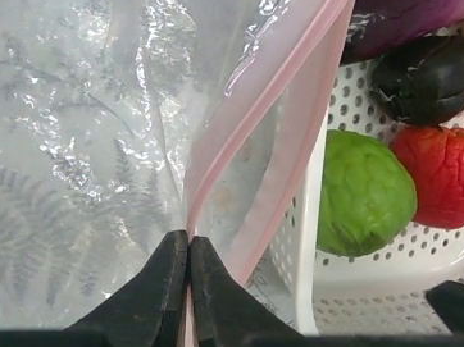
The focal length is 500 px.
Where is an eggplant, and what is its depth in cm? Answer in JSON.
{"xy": [426, 81], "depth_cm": 28.5}
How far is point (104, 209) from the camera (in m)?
0.301
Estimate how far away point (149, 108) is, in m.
0.294
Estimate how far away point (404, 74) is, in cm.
29.3
